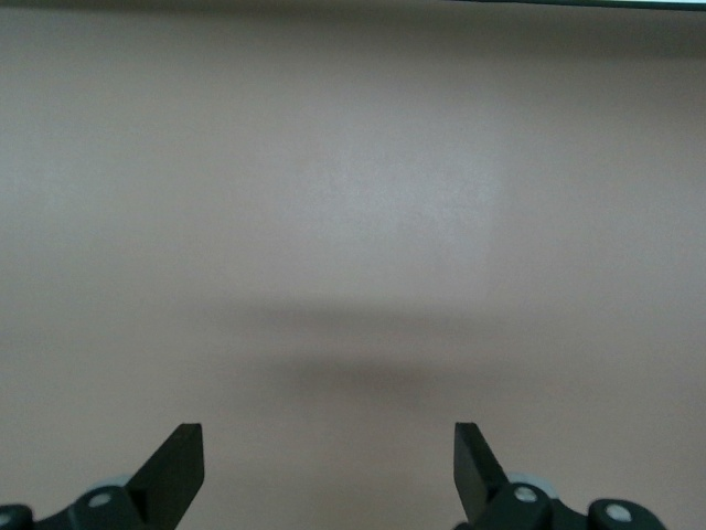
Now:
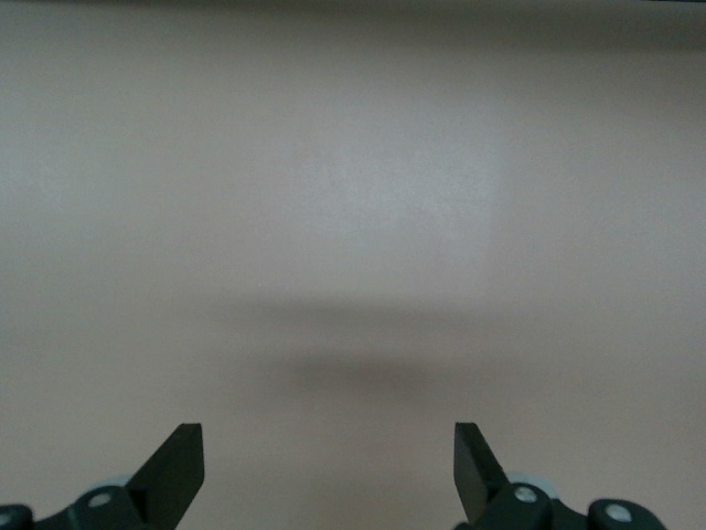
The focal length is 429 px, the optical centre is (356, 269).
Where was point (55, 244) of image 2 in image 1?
[59, 247]
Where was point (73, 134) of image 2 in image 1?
[77, 138]
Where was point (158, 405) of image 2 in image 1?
[160, 408]
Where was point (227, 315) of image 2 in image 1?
[229, 318]
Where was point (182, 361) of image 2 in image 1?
[184, 364]
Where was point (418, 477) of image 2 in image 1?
[418, 479]
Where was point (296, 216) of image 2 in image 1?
[298, 221]
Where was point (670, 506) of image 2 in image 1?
[668, 508]
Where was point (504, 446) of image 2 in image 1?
[504, 449]
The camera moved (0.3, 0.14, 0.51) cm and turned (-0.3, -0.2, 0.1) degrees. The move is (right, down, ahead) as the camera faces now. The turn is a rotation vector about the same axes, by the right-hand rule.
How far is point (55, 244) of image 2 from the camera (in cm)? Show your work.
Match in image 1: (59, 247)
Lens distortion: small
Without the rotation = (59, 247) rotated by (0.3, 0.2, -0.1) degrees = (61, 245)
Shift in x = 61 - 55 = 6 px, too small to triangulate
Depth by eye ~ 53.8 cm
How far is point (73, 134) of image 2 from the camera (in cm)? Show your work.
Match in image 1: (77, 138)
Lens distortion: small
Without the rotation = (77, 138) rotated by (0.3, 0.2, -0.1) degrees = (78, 136)
Shift in x = 78 - 73 = 5 px, too small to triangulate
Depth by eye ~ 52.6 cm
